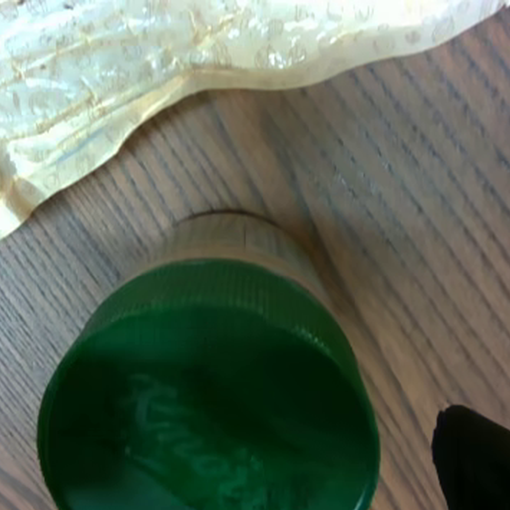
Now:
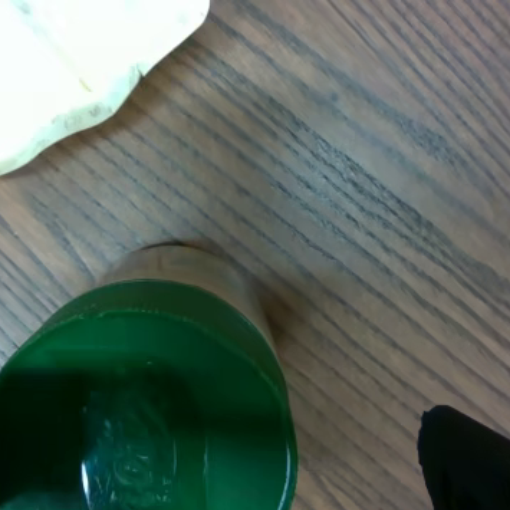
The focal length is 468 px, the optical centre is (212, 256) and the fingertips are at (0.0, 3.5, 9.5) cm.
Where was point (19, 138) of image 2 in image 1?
[312, 51]
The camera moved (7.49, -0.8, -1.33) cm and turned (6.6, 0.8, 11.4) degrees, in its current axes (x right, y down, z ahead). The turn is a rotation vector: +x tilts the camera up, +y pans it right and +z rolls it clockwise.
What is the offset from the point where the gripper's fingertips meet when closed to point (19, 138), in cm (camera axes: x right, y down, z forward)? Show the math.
Same point in image 1: (312, 51)
Lens distortion: small
Corrected for the turn = (312, 51) rotated by (-6.6, -0.8, -11.4) degrees = (266, 98)
Disparity in x = 266 - 19 = 247 px
Pixels from centre = 266 - 212 = 54 px
Depth = (focal length · move right - pixels from centre · move ahead) / disparity = (468 · 7.49 - 54 · (-1.33)) / 247 = (3505.32 - (-71.82)) / 247 = 3577.14 / 247 = 14.5 cm
Right of the camera = (x - centre x) · depth / focal length = (19 - 212) · 14.5 / 468 = -6.0 cm
Down from the camera = (y - centre y) · depth / focal length = (138 - 256) · 14.5 / 468 = -3.7 cm
Offset = (right, down, depth) - fingertips = (-6.0, -3.7, 14.5) - (0.0, 3.5, 9.5) = (-6.0, -7.2, 5.0) cm
Would closing now pinch that exact spot? no
